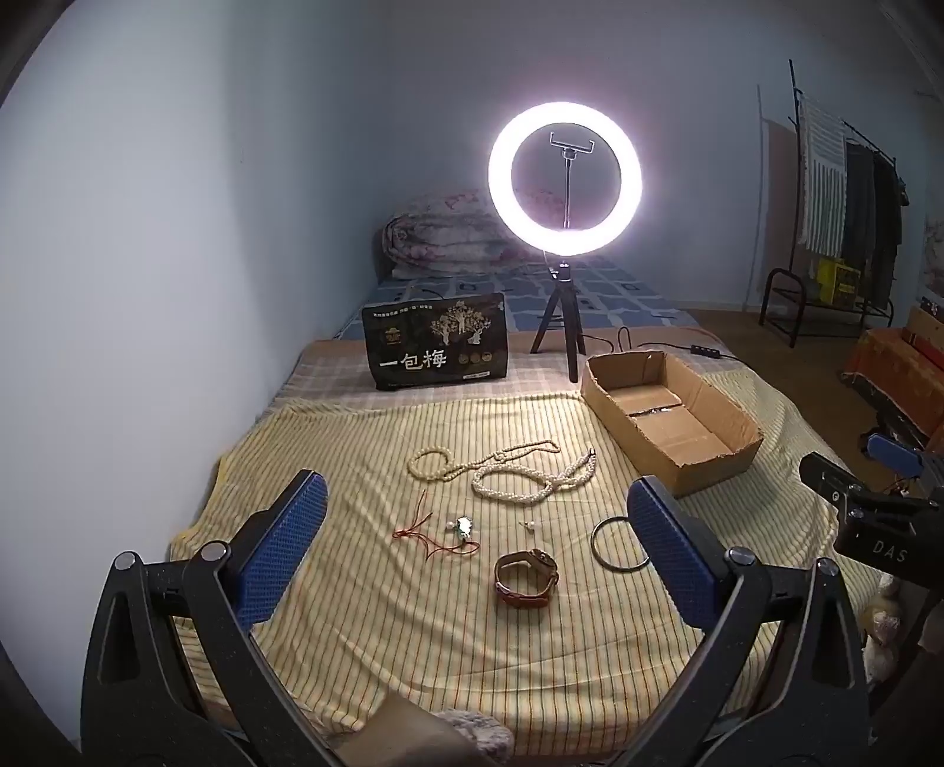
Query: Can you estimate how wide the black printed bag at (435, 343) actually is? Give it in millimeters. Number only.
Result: 145
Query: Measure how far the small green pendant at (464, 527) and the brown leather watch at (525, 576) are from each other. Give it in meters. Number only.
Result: 0.085
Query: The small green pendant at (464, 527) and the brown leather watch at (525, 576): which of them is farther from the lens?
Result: small green pendant
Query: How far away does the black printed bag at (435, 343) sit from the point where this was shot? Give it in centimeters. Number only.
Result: 59.8
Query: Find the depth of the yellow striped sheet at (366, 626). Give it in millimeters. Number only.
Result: 257
